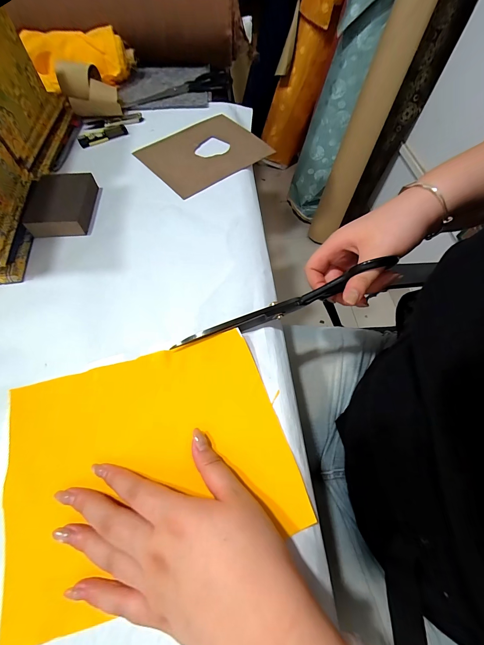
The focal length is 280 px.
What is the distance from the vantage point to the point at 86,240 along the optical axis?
0.370 m

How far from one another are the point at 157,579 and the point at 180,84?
0.758 m

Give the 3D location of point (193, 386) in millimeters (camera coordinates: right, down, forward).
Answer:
(-50, 66, 285)

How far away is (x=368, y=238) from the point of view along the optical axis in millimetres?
278

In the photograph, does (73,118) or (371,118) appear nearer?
(73,118)

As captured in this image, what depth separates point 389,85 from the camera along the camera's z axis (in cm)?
94.7

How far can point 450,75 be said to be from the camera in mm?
886

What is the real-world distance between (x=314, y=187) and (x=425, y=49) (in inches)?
20.67

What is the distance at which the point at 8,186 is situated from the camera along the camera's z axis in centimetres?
34.4

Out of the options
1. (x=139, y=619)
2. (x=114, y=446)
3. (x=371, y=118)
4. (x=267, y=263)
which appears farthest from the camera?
(x=371, y=118)

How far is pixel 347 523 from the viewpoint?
355mm

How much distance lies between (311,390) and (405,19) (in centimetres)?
109.0

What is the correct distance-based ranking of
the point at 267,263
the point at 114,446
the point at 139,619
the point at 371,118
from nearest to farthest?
the point at 139,619, the point at 114,446, the point at 267,263, the point at 371,118

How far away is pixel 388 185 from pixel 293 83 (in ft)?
2.043

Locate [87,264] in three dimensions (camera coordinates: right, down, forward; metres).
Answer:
(-0.194, -0.074, 0.349)

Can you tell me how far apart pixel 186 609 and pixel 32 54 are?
0.833 metres

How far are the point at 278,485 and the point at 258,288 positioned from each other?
212 mm

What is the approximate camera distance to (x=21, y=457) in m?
0.247

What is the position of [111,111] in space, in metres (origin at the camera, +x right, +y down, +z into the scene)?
(-0.231, -0.373, 0.489)

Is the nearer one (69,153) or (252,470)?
(252,470)

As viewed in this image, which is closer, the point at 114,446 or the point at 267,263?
the point at 114,446

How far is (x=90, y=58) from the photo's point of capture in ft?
1.769

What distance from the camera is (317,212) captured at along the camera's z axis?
4.351ft
